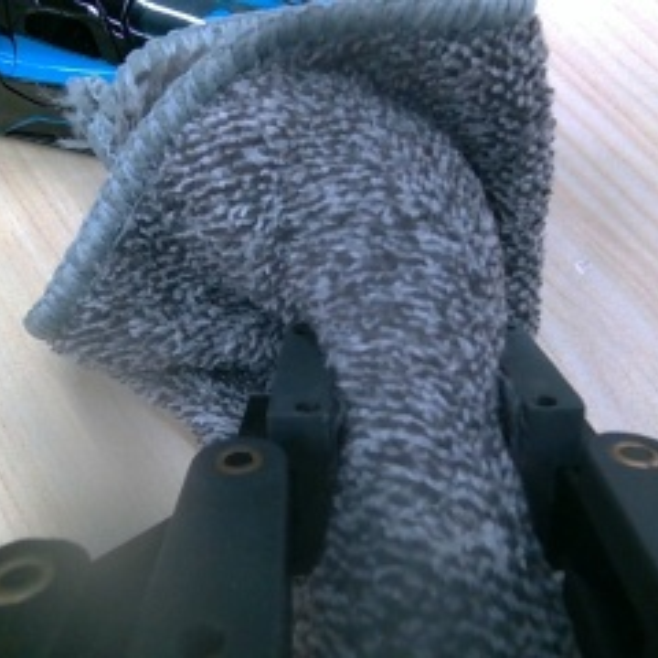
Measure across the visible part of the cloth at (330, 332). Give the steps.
Real span ≈ 8.2 cm
Edge pixels: (48, 343), (536, 325)
Span in the image = sqrt((536 - 48)^2 + (343 - 325)^2) = 488 px
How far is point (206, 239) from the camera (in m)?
0.083
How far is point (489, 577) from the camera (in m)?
0.063
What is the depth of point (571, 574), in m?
0.067
